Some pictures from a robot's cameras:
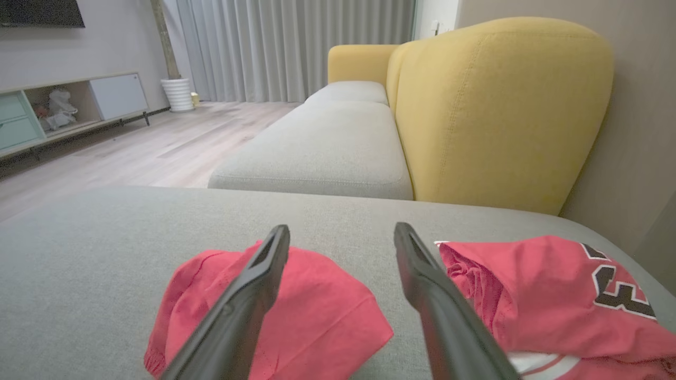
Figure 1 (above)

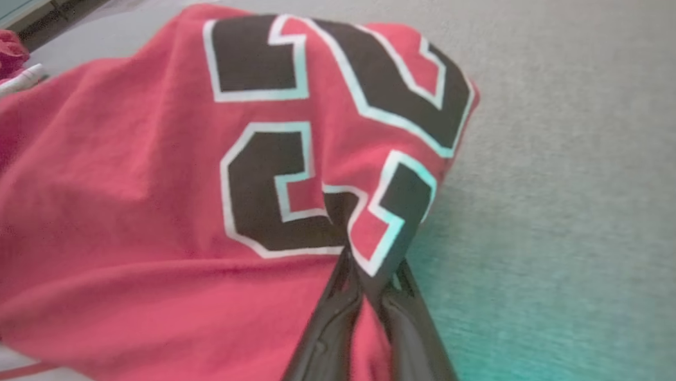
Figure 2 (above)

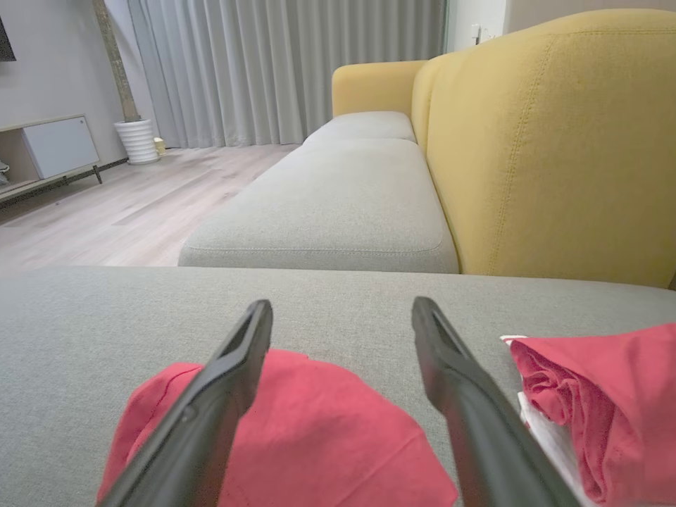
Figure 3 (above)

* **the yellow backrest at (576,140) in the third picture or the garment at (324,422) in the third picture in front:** the garment
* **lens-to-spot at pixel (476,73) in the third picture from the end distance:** 47.5cm
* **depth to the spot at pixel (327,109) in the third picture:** 370.1cm
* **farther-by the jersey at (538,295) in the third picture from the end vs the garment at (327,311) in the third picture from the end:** 5.3cm
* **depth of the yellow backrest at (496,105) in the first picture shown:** 48.1cm
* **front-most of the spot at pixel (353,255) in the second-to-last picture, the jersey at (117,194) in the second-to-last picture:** the spot at pixel (353,255) in the second-to-last picture
